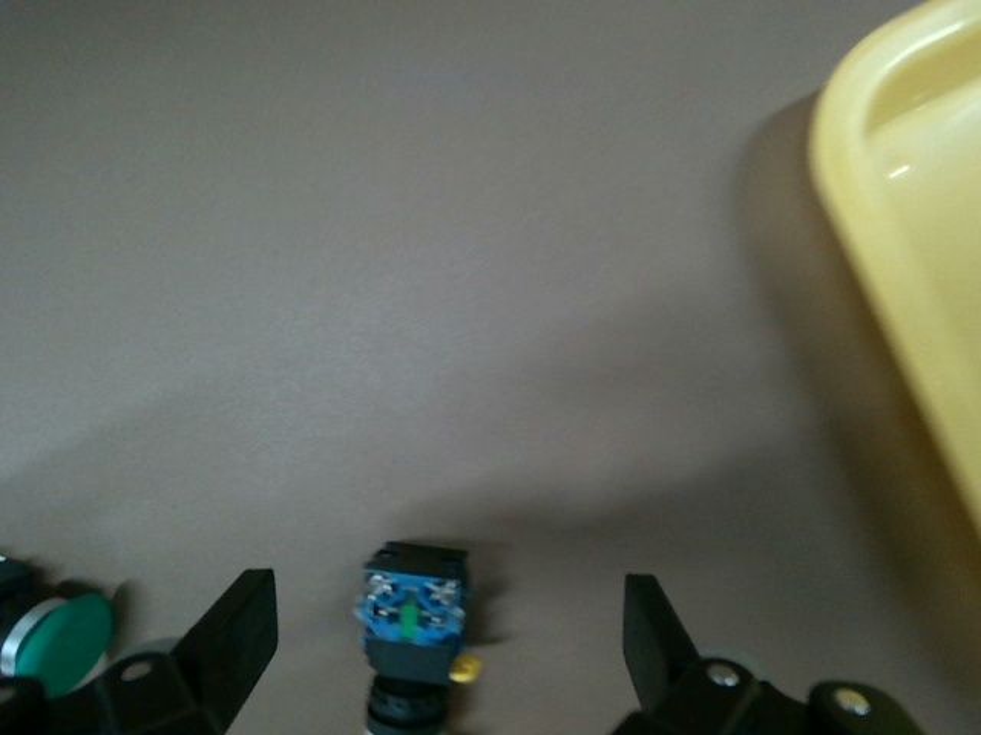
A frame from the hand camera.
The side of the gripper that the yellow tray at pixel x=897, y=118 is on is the right.
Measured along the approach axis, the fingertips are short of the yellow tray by 54 millimetres.
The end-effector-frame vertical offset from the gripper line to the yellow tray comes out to 141 millimetres up.
